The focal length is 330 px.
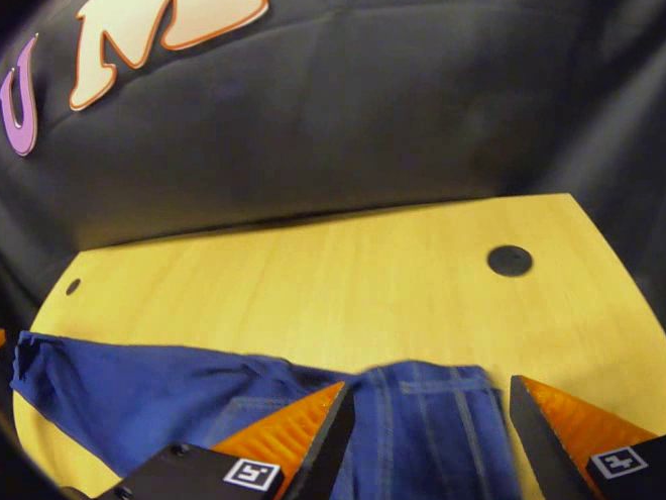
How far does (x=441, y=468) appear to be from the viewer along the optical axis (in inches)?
6.65

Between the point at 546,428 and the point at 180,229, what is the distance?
589 mm

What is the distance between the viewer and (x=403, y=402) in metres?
0.22

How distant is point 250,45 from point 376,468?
49.1 centimetres

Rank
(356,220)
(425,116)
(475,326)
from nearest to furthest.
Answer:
(475,326) < (425,116) < (356,220)

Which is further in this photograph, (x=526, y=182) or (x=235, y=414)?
(x=526, y=182)

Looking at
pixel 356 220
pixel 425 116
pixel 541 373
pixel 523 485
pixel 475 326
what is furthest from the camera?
pixel 356 220

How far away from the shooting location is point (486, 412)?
0.19 metres

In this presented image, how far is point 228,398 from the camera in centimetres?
26.0

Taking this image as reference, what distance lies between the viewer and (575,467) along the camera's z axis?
0.170ft

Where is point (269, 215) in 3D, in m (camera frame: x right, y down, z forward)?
(-0.100, -0.059, 0.496)

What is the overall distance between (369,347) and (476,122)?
1.074ft

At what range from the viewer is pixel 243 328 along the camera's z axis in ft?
1.17

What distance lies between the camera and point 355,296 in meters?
0.35

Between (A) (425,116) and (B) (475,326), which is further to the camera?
(A) (425,116)

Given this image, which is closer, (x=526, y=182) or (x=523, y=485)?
(x=523, y=485)

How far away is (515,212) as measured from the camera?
38.7 cm

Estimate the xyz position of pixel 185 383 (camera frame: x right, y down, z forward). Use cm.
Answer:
(-16.4, 14.9, 28.4)

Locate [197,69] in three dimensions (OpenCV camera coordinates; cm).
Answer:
(-20.1, -25.8, 33.5)

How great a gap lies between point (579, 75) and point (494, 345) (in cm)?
40.4

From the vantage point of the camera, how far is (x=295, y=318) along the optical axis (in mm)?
350

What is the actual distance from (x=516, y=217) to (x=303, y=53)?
36.7 centimetres

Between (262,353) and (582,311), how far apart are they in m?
0.33
